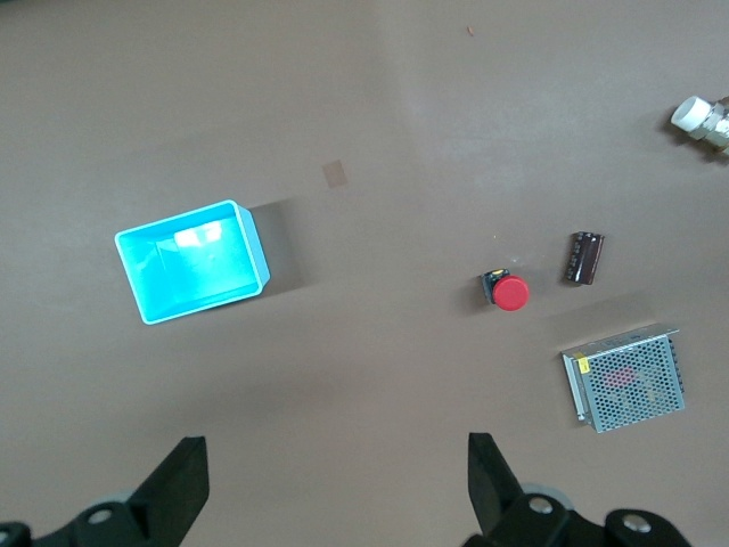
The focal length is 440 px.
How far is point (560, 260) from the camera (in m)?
0.547
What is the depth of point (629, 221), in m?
0.538
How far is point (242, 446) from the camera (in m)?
0.588
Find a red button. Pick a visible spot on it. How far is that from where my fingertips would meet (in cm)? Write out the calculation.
Where the fingertips would meet: at (340, 445), depth ≈ 16.4 cm
Red button: at (509, 290), depth ≈ 47.9 cm
Ahead = object depth - fingertip depth = 47.9 - 16.4 = 31.5 cm
Right of the fingertips ≈ 16.4 cm
Down from the fingertips ≈ -5.0 cm
Straight-line distance = sqrt(ahead^2 + right^2 + down^2) = sqrt(31.5^2 + 16.4^2 + (-5.0)^2) = 35.9 cm
